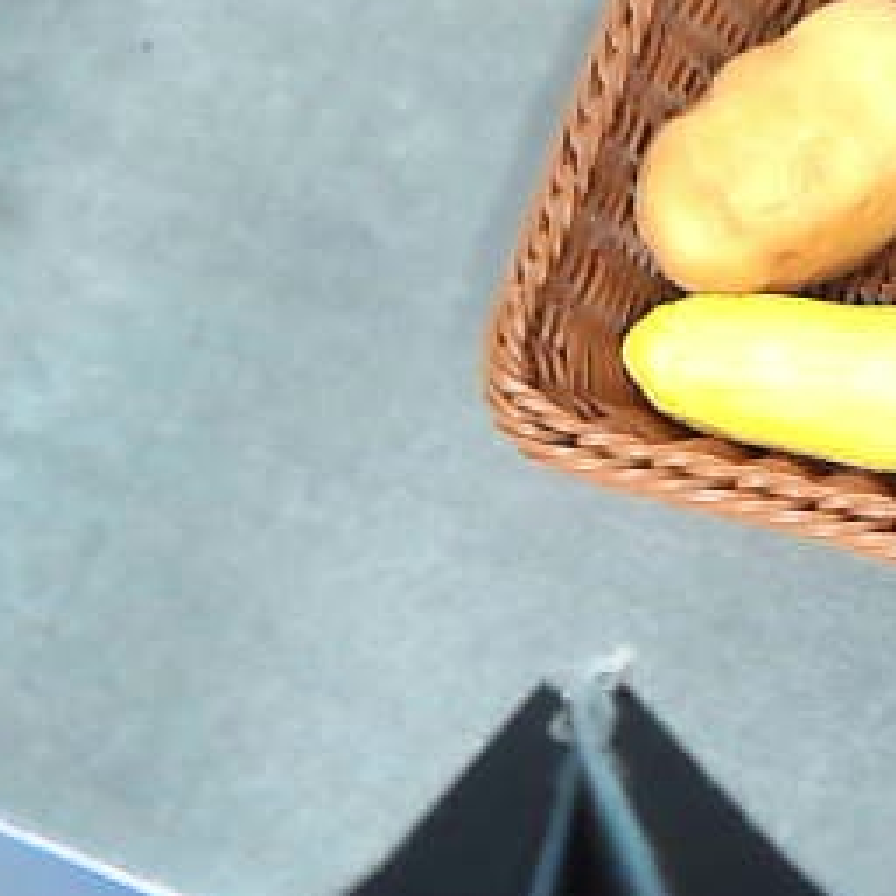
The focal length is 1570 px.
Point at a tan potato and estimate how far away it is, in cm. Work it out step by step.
Location: (810, 141)
Edge pixels: (746, 54), (866, 259)
Size in the image = sqrt((866 - 746)^2 + (259 - 54)^2) = 238 px
Actual size: about 5.9 cm
Depth = focal length * actual size / size in the image = 1570 * 5.9 / 238 = 38.9 cm
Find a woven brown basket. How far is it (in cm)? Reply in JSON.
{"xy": [575, 246], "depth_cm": 40.3}
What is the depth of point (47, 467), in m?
0.501
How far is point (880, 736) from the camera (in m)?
0.398
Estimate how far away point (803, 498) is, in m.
0.364
